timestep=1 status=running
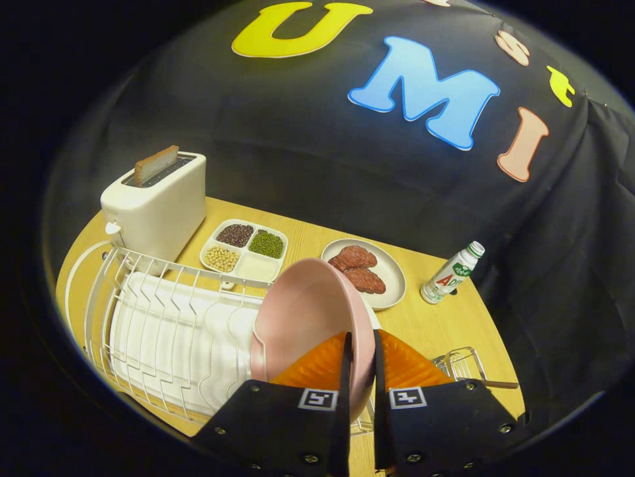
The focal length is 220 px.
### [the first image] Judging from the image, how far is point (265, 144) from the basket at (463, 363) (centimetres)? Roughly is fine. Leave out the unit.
74

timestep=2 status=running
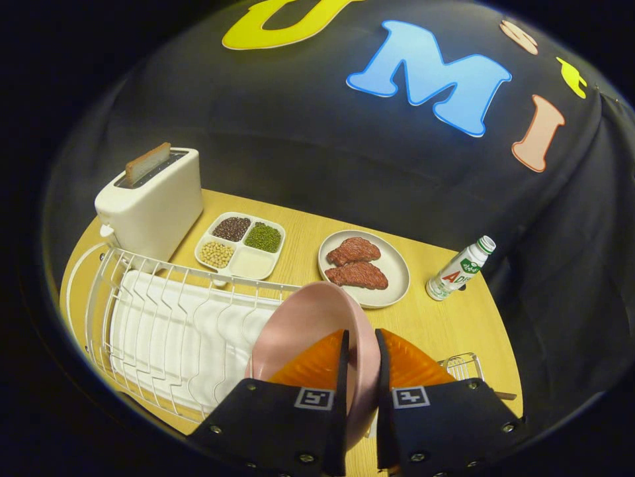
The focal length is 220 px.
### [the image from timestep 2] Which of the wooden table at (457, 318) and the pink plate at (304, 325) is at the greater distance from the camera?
wooden table

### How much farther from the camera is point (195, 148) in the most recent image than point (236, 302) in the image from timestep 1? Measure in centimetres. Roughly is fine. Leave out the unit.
14

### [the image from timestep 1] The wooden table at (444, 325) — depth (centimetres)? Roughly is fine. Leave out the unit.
40

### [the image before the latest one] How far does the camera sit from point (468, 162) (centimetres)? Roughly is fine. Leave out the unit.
46

